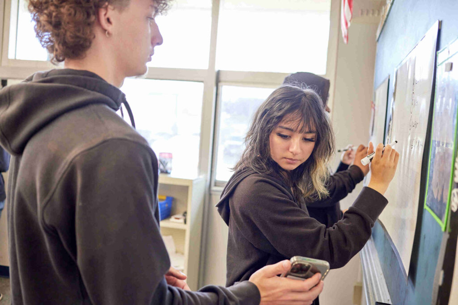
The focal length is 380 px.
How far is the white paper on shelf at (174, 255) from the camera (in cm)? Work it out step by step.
Endpoints: (170, 235), (181, 271)
Physical size ≈ 30.7 cm
Size in pixels = √((181 − 170)² + (271 − 235)²) = 38 px
Distance from the camera = focal length × physical size ÷ size in pixels = 380 × 30.7 ÷ 38 = 307.0 cm
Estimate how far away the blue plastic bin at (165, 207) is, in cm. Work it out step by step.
Endpoints: (163, 195), (163, 220)
Physical size ≈ 20.0 cm
Size in pixels = 220 − 195 = 25 px
Distance from the camera = focal length × physical size ÷ size in pixels = 380 × 20.0 ÷ 25 = 304.0 cm
